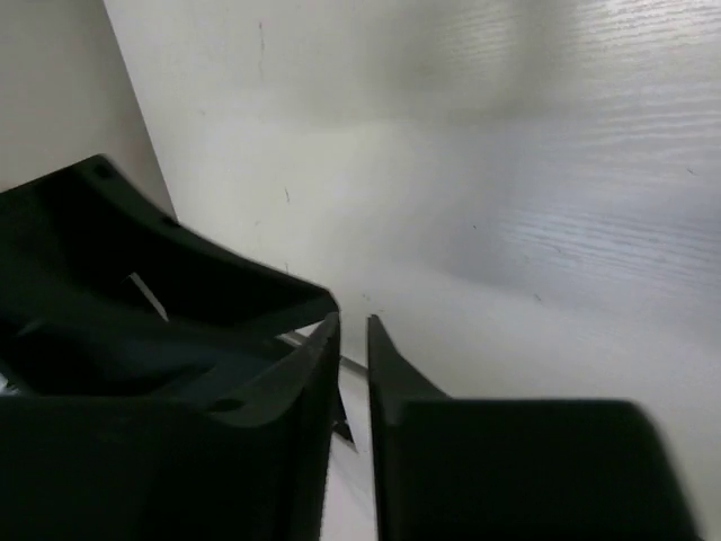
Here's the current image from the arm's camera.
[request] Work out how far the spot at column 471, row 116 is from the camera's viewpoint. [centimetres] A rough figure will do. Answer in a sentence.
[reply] It's about 24 centimeters away.
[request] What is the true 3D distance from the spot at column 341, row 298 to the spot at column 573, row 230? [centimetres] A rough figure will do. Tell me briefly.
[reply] Straight line: 23 centimeters.
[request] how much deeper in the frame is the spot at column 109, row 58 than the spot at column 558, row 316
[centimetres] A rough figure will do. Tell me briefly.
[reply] Around 34 centimeters, I think.
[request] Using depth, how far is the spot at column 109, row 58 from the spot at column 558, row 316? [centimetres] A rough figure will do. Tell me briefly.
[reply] Around 65 centimeters.
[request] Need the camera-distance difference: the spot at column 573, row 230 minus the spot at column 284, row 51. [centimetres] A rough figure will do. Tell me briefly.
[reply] Close to -10 centimeters.
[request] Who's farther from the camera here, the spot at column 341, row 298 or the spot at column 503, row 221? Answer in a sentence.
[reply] It would be the spot at column 341, row 298.
